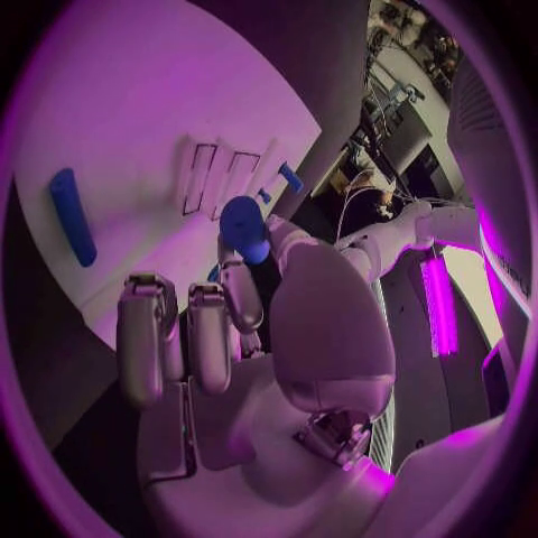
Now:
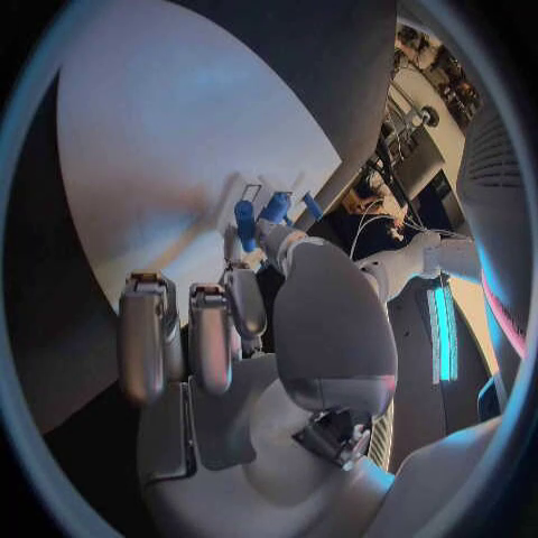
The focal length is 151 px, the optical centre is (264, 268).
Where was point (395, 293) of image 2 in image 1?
[387, 268]
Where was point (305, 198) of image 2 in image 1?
[282, 170]
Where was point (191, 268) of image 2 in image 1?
[157, 253]
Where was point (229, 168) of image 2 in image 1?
[179, 130]
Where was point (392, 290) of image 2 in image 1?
[384, 266]
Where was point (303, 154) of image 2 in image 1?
[271, 114]
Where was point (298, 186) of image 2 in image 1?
[271, 152]
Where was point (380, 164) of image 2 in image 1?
[366, 140]
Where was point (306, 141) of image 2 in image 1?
[273, 99]
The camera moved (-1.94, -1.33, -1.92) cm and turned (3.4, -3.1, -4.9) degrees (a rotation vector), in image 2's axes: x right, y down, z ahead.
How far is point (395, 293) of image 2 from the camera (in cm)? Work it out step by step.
In image 1: (387, 268)
Lens distortion: too large to triangulate
Depth by eye ≈ 31.1 cm
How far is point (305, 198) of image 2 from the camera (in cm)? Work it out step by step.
In image 1: (282, 170)
Lens distortion: too large to triangulate
Depth by eye ≈ 24.3 cm
